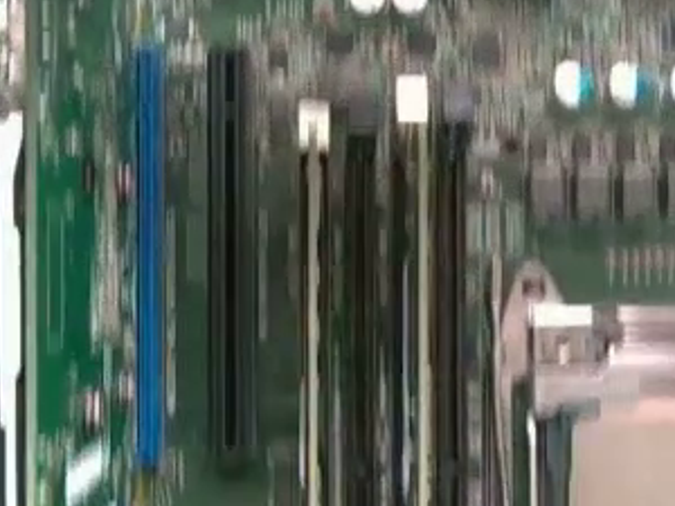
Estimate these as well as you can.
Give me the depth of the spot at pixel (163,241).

7.9 inches

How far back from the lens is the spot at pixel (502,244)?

7.9 inches

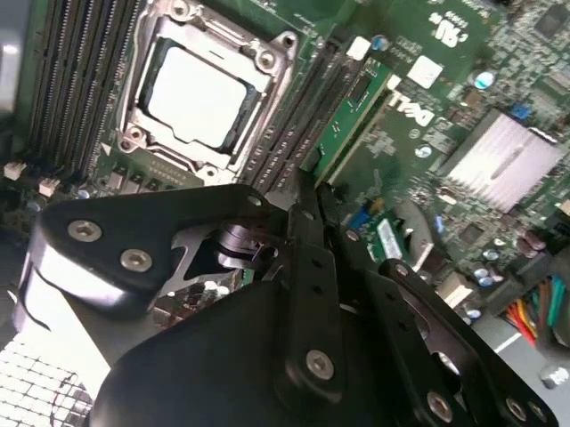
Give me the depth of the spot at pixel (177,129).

7.6 inches

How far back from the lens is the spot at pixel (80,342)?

2.8 inches

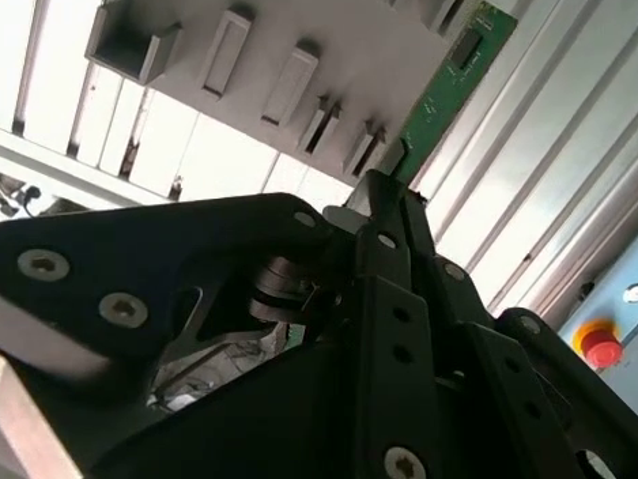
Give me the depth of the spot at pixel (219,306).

4.3 inches

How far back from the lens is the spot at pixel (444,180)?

15.8 inches

